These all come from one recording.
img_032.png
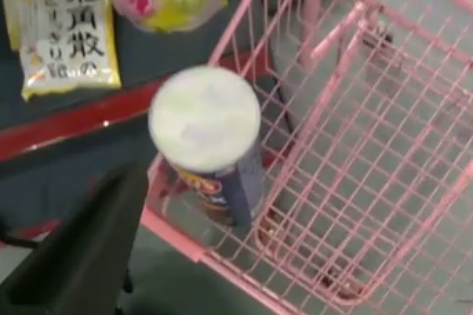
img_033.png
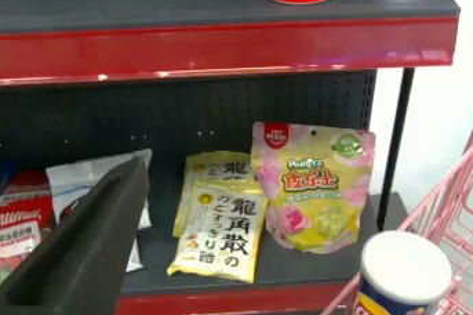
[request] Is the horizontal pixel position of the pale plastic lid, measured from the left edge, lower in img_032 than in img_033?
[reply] yes
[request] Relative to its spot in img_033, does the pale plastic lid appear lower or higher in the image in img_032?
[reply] higher
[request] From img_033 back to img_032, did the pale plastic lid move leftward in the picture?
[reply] yes
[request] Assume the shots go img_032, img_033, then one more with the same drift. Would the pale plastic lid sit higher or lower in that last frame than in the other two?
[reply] lower
